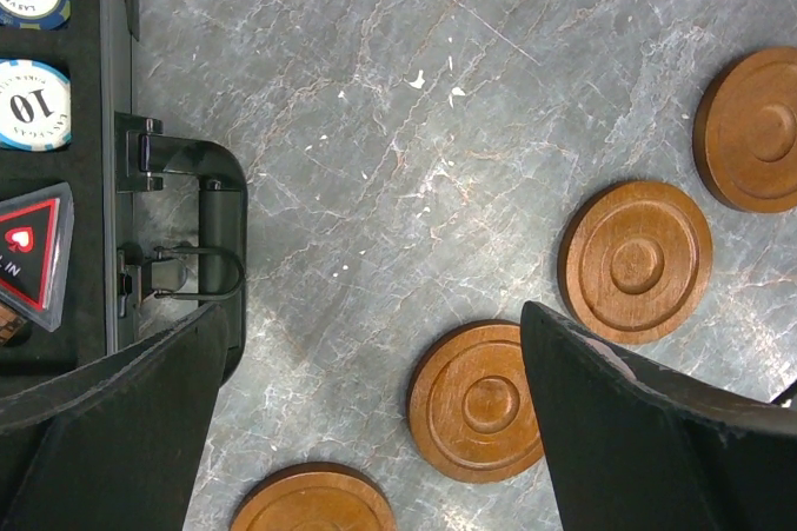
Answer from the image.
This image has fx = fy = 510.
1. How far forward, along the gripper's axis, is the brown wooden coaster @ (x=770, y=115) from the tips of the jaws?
For the fingertips to be even with the brown wooden coaster @ (x=770, y=115), the arm must advance 20.3cm.
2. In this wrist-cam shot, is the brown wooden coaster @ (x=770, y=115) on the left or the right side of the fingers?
Compared with the jaws, the brown wooden coaster @ (x=770, y=115) is off to the right.
